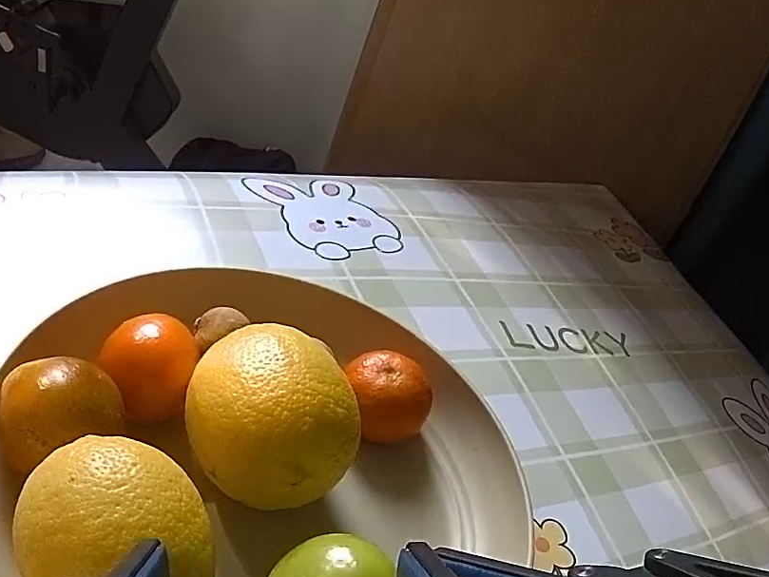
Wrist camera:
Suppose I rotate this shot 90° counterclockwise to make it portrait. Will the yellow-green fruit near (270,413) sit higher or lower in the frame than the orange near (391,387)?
Lower.
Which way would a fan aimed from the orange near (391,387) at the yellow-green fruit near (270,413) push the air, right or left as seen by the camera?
Left.
